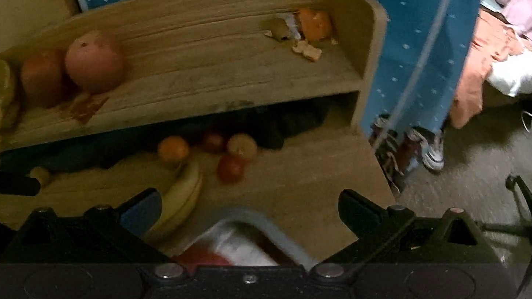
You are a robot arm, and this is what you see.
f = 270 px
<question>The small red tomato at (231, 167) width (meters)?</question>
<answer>0.025 m.</answer>
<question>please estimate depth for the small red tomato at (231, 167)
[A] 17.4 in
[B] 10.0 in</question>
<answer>B</answer>
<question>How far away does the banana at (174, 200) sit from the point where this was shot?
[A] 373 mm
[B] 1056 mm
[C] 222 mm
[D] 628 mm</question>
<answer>C</answer>
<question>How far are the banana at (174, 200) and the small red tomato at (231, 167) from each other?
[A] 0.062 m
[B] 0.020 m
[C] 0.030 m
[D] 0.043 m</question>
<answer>A</answer>
